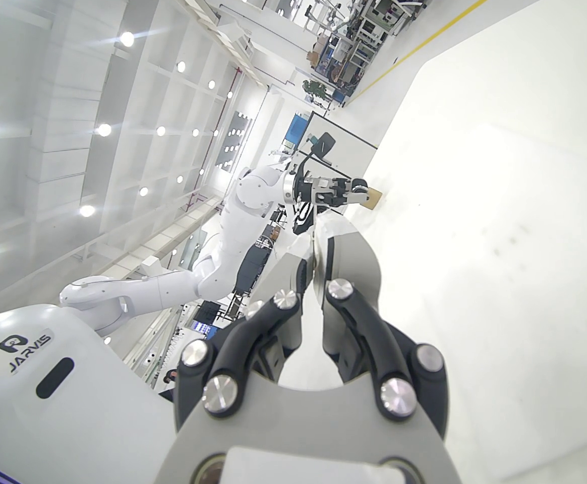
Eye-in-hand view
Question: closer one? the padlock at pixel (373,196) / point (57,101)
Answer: padlock at pixel (373,196)

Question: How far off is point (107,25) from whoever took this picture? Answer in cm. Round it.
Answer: 266

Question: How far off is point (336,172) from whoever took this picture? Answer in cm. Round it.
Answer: 241

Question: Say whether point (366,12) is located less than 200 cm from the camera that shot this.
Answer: no

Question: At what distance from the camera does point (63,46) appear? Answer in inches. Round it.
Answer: 93

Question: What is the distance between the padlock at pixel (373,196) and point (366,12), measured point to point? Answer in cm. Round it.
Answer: 561

